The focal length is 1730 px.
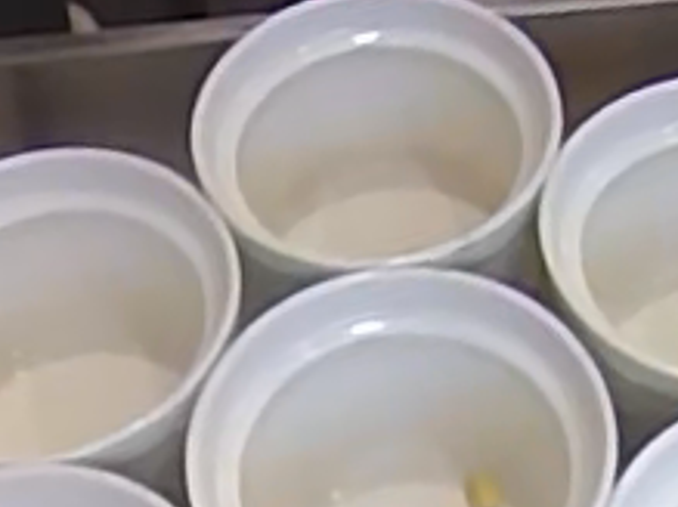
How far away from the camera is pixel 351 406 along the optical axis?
45.7cm

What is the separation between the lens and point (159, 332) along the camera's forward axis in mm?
494

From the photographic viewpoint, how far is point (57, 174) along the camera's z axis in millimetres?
462

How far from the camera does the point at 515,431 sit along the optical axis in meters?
0.464

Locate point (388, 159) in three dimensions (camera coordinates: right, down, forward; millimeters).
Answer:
(15, -28, 513)

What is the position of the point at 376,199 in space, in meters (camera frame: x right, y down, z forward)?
(0.011, -0.016, 0.521)

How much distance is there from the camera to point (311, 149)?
50.8cm

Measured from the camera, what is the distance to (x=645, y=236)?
1.569 feet

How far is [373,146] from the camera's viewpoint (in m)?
0.510

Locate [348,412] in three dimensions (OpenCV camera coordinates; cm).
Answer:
(0.3, 4.1, 45.6)

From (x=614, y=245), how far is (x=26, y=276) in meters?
0.162

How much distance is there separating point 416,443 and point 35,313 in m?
0.112

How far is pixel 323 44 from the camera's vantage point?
1.592 ft

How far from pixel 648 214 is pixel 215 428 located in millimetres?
137

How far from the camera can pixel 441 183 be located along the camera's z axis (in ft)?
1.705

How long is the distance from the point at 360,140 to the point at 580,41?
2.93 inches

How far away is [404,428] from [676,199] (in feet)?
0.318

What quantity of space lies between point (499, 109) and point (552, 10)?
0.037m
